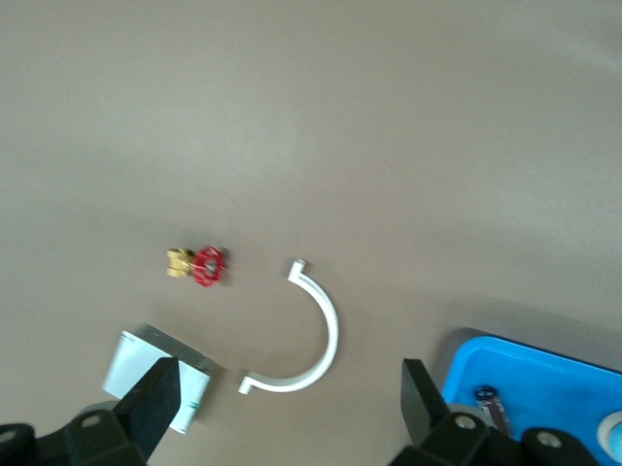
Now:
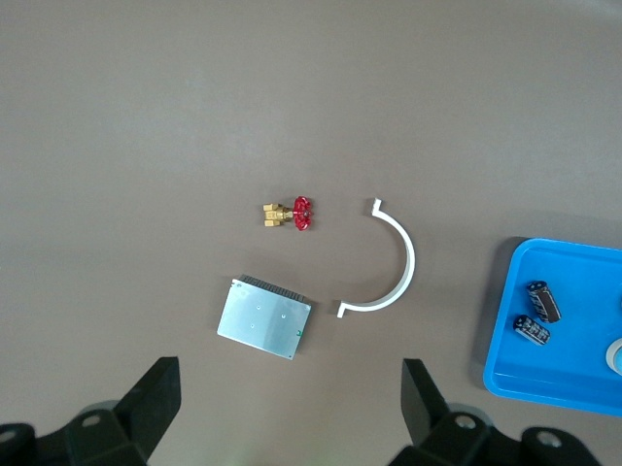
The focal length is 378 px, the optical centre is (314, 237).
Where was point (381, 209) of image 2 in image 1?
[304, 272]
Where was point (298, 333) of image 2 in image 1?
[193, 405]
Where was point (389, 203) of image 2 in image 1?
[316, 266]
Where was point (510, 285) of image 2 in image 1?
[451, 388]
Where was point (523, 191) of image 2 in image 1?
[481, 274]
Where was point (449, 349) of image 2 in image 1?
[374, 449]
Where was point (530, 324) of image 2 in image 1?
hidden
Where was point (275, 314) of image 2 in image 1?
hidden
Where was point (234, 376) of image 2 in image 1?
hidden
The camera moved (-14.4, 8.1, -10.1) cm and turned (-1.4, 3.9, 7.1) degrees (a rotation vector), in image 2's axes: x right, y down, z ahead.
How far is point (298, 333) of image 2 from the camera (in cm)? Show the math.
Same point in image 1: (193, 405)
Lens distortion: small
Corrected for the turn = (193, 405) rotated by (1.4, -3.9, -7.1) degrees = (187, 413)
Parallax in x = 187 - 298 = -111 px
Pixels from centre = 187 - 314 = -127 px
Depth = (focal length × move right - pixels from centre × move ahead) / parallax = (378 × (-14.4) - (-127) × (-10.1)) / (-111) = (-5443.2 - 1282.7) / (-111) = -6725.9 / (-111) = 60.6 cm
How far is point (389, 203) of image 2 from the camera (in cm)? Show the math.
Same point in image 1: (316, 266)
Lens distortion: small
Corrected for the turn = (316, 266) rotated by (1.4, -3.9, -7.1) degrees = (293, 258)
Parallax in x = 293 - 389 = -96 px
Pixels from centre = 293 - 314 = -21 px
Depth = (focal length × move right - pixels from centre × move ahead) / parallax = (378 × (-14.4) - (-21) × (-10.1)) / (-96) = (-5443.2 - 212.1) / (-96) = -5655.3 / (-96) = 58.9 cm
